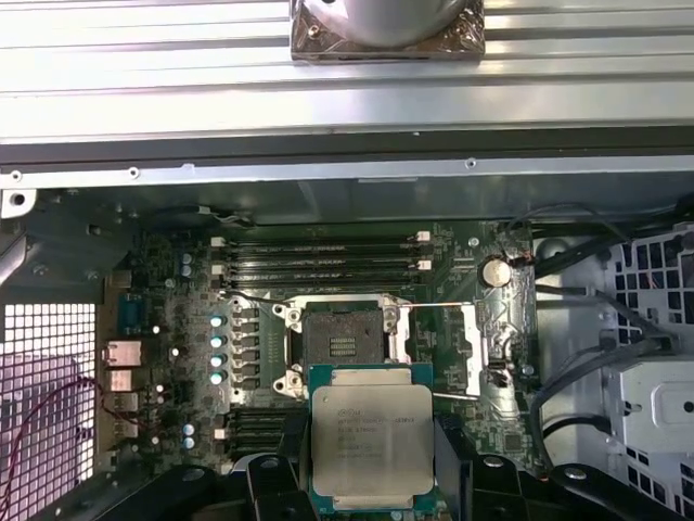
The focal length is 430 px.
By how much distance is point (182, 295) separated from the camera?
1.053 ft

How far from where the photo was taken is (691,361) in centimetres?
23.1

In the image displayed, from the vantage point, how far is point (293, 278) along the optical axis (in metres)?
0.319

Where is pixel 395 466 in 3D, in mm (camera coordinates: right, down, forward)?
(18, 70, 150)

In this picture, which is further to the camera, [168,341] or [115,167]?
[168,341]

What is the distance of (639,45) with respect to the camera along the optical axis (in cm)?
35.0

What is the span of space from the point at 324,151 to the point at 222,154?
0.136 feet

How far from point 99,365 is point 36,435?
6.2cm

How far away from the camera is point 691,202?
0.263 metres

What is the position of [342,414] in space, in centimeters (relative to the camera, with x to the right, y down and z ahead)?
(-0.1, 5.3, 15.3)

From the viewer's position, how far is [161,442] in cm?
31.2

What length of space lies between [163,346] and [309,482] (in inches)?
8.17

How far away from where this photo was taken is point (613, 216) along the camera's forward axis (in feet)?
1.024

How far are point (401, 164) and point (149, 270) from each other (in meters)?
0.230

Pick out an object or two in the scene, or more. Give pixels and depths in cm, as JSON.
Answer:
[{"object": "dark socket", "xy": [343, 337], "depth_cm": 31.3}, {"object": "frame cover", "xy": [473, 350], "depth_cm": 31.1}]

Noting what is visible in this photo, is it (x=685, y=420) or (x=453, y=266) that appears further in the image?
(x=453, y=266)

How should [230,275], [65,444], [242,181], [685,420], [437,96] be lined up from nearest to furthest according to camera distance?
[242,181]
[685,420]
[65,444]
[230,275]
[437,96]

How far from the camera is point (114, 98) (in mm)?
348
